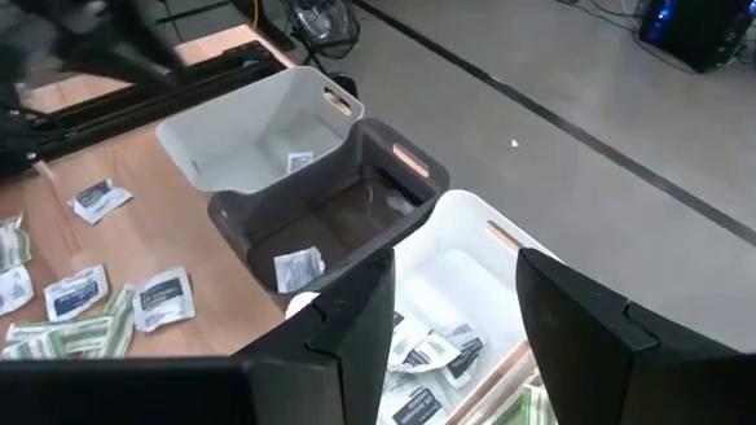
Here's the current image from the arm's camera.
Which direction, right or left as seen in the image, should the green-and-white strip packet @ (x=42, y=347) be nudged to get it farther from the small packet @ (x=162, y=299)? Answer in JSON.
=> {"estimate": "left"}
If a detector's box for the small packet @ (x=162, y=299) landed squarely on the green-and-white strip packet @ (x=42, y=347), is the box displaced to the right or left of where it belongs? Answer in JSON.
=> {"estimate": "left"}
